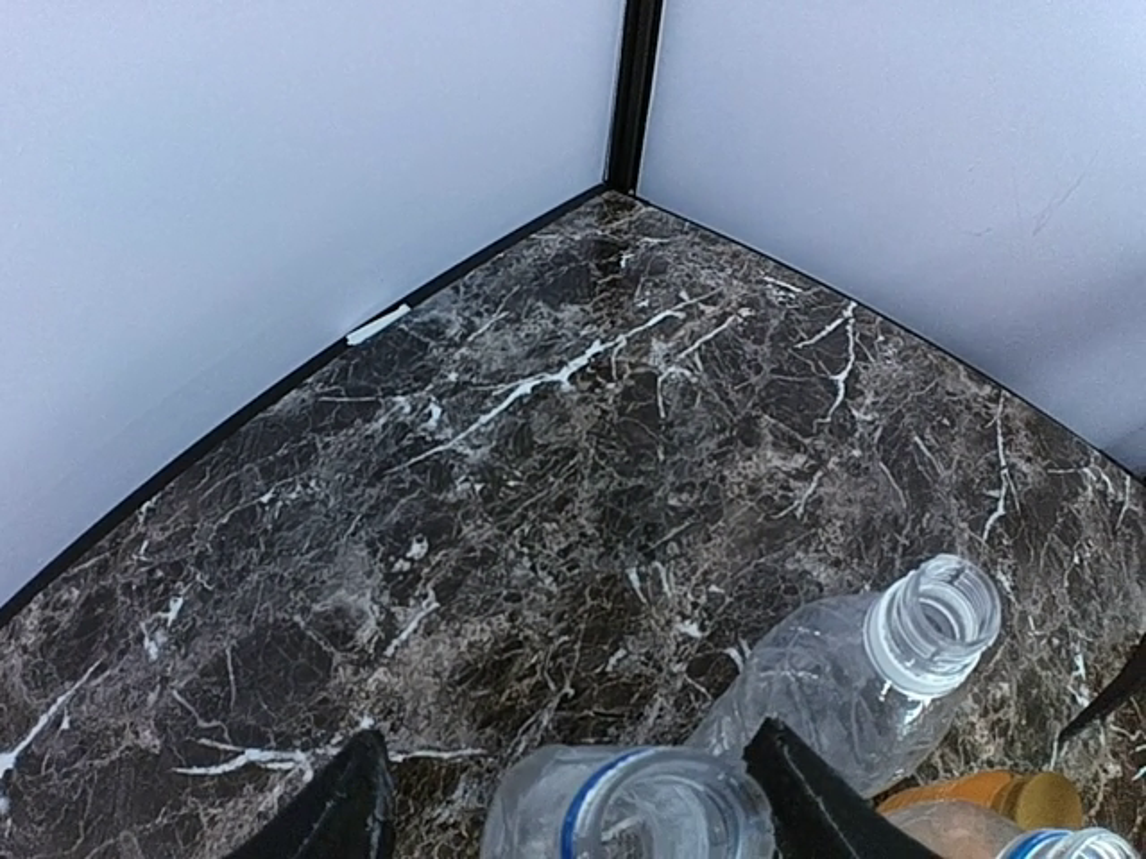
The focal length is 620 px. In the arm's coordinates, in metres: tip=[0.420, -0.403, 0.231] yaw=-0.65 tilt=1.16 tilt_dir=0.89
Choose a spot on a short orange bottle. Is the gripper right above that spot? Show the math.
Short orange bottle: at (1032, 795)
Going straight down, the gripper lands at: (542, 845)
Offset right in the image ~ 0.182 m
Offset up in the image ~ -0.020 m (as if seen from straight overhead; perspective puts the point's pixel above the landing spot)
Image right, in the arm's axes = (cos(yaw), sin(yaw)) = (cos(-0.65), sin(-0.65)) = (0.796, -0.605)
Image up, in the arm's axes = (-sin(yaw), cos(yaw)) = (0.605, 0.796)
Move = offset right * image right + offset up * image up = 0.182 * (0.796, -0.605) + (-0.020) * (0.605, 0.796) = (0.133, -0.126) m
Target = tip + move = (0.420, -0.403) + (0.133, -0.126) = (0.553, -0.529) m
Length of the move = sqrt(0.133**2 + (-0.126)**2) = 0.183 m
Lined up (within 0.02 m)? 0.183 >= 0.02, so no
